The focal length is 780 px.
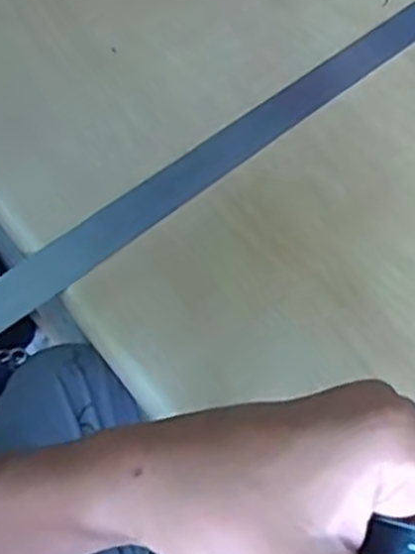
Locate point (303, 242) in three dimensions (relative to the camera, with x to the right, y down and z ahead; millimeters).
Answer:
(52, -20, 423)

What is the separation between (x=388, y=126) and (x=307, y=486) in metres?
0.276

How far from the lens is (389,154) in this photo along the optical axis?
44.4 centimetres

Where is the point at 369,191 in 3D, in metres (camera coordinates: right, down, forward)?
(0.090, -0.048, 0.432)

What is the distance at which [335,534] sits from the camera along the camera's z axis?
0.774 feet

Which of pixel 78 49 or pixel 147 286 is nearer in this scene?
pixel 147 286

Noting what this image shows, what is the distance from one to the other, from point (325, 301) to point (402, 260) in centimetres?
4.6

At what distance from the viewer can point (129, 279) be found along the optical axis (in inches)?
16.74

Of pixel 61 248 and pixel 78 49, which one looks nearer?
pixel 61 248

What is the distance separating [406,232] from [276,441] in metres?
0.210

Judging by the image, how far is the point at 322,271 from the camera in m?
0.416

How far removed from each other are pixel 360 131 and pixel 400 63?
0.216 ft

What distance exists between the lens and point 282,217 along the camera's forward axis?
42.9 cm

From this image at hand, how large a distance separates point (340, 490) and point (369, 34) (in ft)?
1.146

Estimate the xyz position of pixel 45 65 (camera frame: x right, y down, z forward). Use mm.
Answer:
(-107, -138, 498)

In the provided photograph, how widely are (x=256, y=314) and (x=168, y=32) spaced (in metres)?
0.214

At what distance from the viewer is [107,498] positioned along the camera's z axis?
0.252 metres

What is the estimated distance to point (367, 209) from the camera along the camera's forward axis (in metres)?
0.428

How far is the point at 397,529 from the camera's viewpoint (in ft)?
0.795

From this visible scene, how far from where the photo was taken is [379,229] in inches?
16.65
